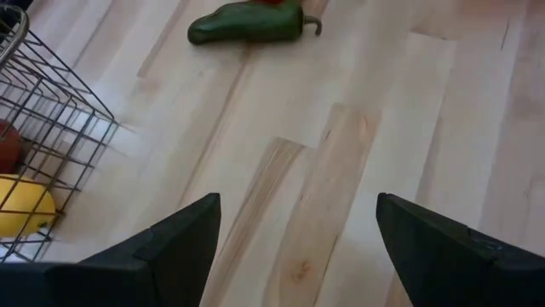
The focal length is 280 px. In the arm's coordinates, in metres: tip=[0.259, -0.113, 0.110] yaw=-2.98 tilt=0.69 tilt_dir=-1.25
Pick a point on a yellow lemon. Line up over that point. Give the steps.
Yellow lemon: at (21, 201)
Going straight down, the gripper lands at: (308, 228)
Offset right in the picture ≈ -0.246 m
Offset up in the picture ≈ 0.024 m
Picture right, in the arm's axes = (cos(yaw), sin(yaw)) = (cos(-2.98), sin(-2.98)) = (-0.987, -0.161)
Picture up, in the arm's axes = (-sin(yaw), cos(yaw)) = (0.161, -0.987)
Move = offset right * picture right + offset up * picture up = -0.246 * (-0.987, -0.161) + 0.024 * (0.161, -0.987) = (0.247, 0.016) m
Target = tip + move = (0.259, -0.113) + (0.247, 0.016) = (0.506, -0.097) m
Length of the move = sqrt(0.247^2 + 0.016^2) = 0.248 m
Lined up before the move (within 0.02 m)? 0.248 >= 0.02, so no
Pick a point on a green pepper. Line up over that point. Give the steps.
Green pepper: at (256, 21)
Going straight down, the gripper lands at: (308, 228)
Offset right in the picture ≈ -0.039 m
Offset up in the picture ≈ 0.190 m
Picture right, in the arm's axes = (cos(yaw), sin(yaw)) = (cos(-2.98), sin(-2.98)) = (-0.987, -0.161)
Picture up, in the arm's axes = (-sin(yaw), cos(yaw)) = (0.161, -0.987)
Move = offset right * picture right + offset up * picture up = -0.039 * (-0.987, -0.161) + 0.190 * (0.161, -0.987) = (0.069, -0.181) m
Target = tip + move = (0.259, -0.113) + (0.069, -0.181) = (0.328, -0.294) m
Length of the move = sqrt(0.069^2 + (-0.181)^2) = 0.194 m
Lined up before the move (within 0.02 m)? 0.194 >= 0.02, so no
